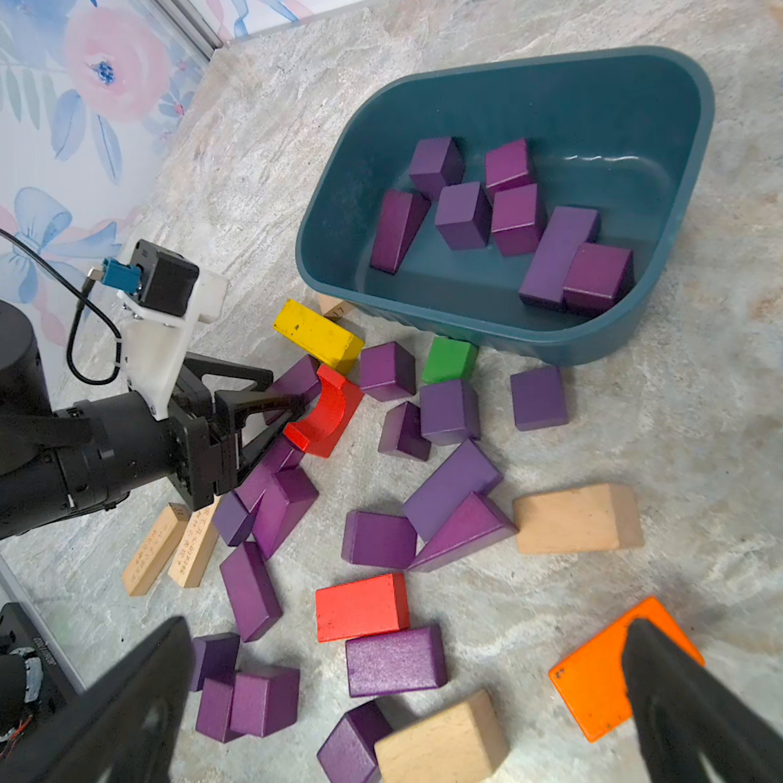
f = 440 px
gripper left or right of the orange block located at [361, 607]? Answer in JSON.
Answer: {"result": "right"}
If the gripper's fingertips can go 20 cm, is the red block located at [312, 433] too far away to reach in a straight line? Answer in JSON.
Answer: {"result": true}
can you tell me if the red block located at [312, 433] is down or up from the orange block located at [361, 607] in the picture? Answer in JSON.
Answer: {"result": "up"}
Is 20 cm of forward travel enough to carry the fingertips beyond the point where they line up with the purple wedge brick located at [404, 207]? Answer in JSON.
Answer: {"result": false}
Image-space vertical direction needed to move the orange block located at [361, 607] onto the purple wedge brick located at [404, 207]: up or down? Answer in JSON.
Answer: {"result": "up"}
